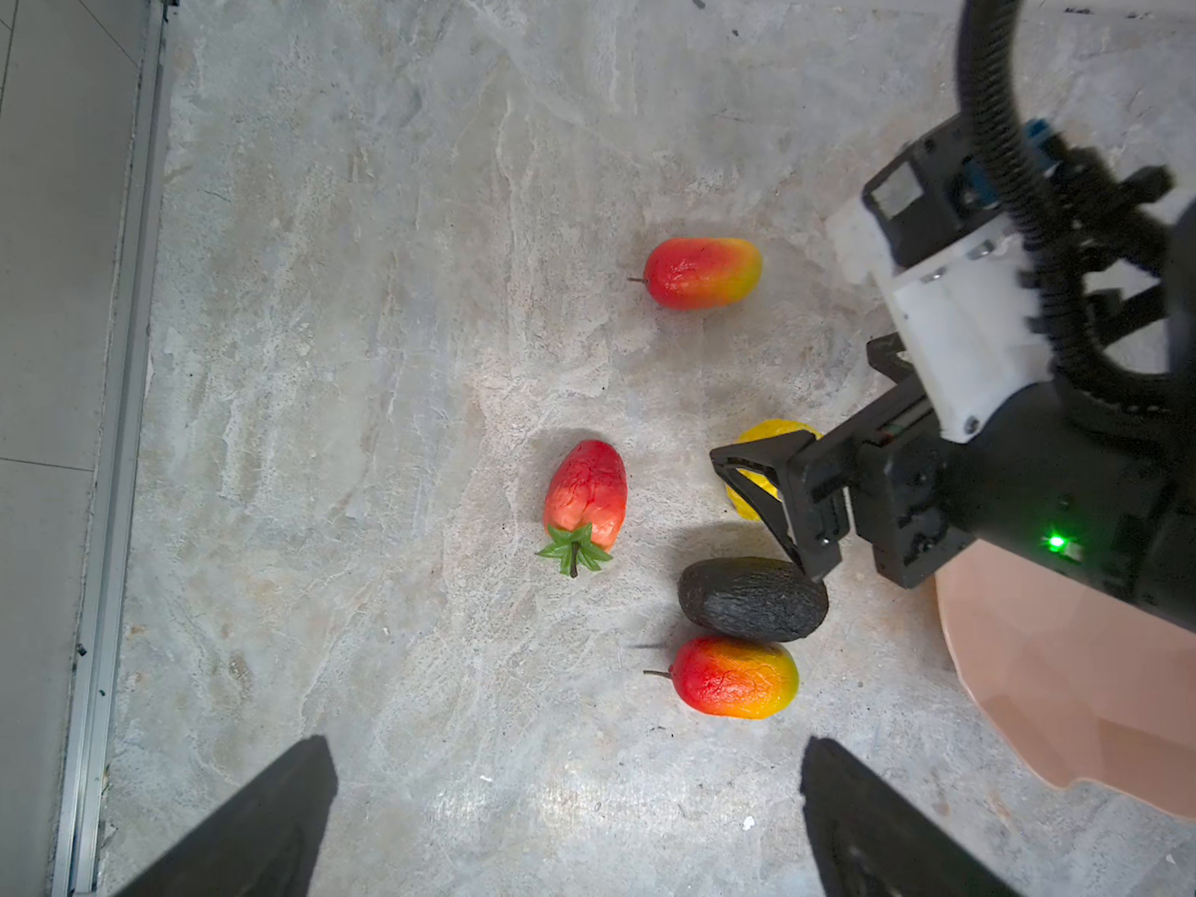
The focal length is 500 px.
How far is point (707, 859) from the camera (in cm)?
33.0
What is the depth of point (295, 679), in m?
0.321
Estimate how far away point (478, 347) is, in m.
0.349
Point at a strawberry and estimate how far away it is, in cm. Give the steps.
Position in the image: (583, 518)
Edge pixels: (571, 576), (598, 441)
Span in pixels = √((598 - 571)² + (576 - 441)²) = 138 px
Real span ≈ 8.3 cm
Distance from the camera = focal length × real span / span in pixels = 500 × 8.3 / 138 = 30.1 cm
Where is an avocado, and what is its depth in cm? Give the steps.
Position in the image: (752, 599)
Edge pixels: (679, 599), (827, 599)
Span in pixels = 827 - 679 = 148 px
Real span ≈ 9.2 cm
Distance from the camera = focal length × real span / span in pixels = 500 × 9.2 / 148 = 31.1 cm
